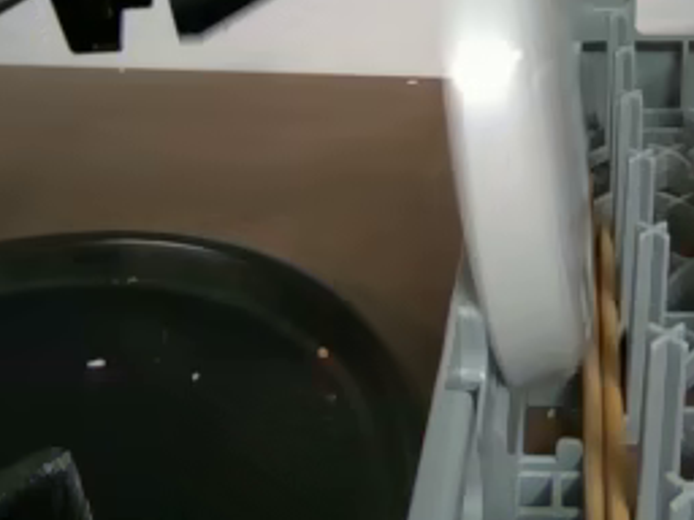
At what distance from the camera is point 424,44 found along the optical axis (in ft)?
2.075

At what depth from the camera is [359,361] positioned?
366mm

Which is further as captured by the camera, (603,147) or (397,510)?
(603,147)

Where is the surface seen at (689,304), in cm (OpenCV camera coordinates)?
(14.7, 2.0, 36.2)

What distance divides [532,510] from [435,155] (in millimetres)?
296

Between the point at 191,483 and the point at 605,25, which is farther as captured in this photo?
the point at 605,25

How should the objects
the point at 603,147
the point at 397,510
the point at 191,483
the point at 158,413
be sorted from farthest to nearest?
the point at 603,147 > the point at 158,413 > the point at 191,483 > the point at 397,510

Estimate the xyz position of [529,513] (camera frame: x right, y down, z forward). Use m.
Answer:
(0.059, 0.081, 0.283)

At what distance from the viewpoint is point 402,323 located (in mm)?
407

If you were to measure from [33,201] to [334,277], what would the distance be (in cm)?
21.1

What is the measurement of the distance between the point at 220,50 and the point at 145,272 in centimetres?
30.3

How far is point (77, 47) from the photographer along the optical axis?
0.830 feet

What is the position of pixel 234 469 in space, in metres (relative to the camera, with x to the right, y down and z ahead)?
(-0.039, 0.076, 0.343)

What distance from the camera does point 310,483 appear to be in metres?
0.331

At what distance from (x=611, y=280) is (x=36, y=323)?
0.863ft

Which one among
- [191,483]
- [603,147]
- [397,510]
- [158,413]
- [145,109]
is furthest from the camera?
[145,109]

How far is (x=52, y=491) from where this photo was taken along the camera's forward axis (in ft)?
0.318

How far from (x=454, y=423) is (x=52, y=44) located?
625 millimetres

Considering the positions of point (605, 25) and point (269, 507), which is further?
point (605, 25)

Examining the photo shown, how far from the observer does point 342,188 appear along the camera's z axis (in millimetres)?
521

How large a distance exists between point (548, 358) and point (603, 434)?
6.6cm

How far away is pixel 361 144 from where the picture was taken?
566 mm

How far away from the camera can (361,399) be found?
0.349 metres
